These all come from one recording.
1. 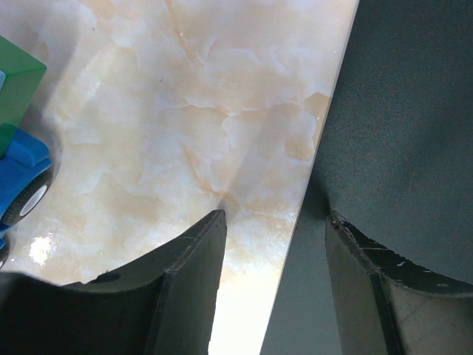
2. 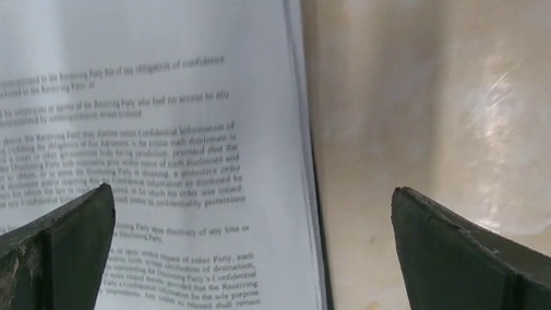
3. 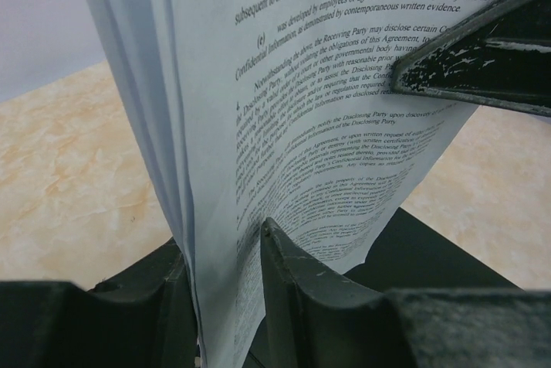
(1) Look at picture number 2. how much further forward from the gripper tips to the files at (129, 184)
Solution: 37 mm
